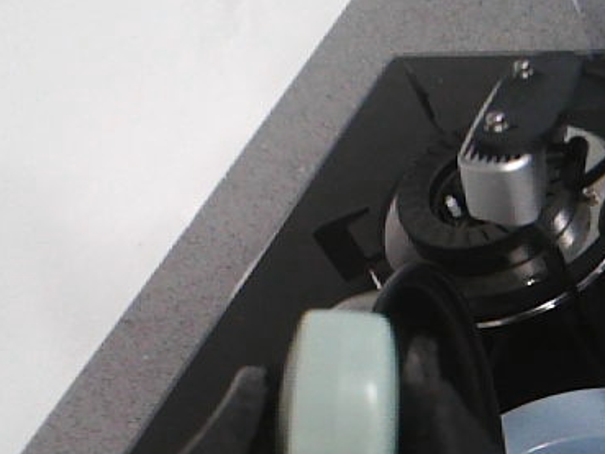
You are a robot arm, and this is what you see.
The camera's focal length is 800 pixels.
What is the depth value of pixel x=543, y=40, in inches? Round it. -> Approximately 25 in.
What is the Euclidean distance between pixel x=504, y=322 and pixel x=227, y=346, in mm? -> Approximately 203 mm.
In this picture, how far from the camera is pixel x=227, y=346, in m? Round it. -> Approximately 0.56 m.
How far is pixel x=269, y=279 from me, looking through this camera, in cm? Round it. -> Approximately 59 cm.
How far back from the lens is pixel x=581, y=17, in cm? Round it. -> Approximately 62 cm.
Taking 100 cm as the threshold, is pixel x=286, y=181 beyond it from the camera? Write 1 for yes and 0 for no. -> 0
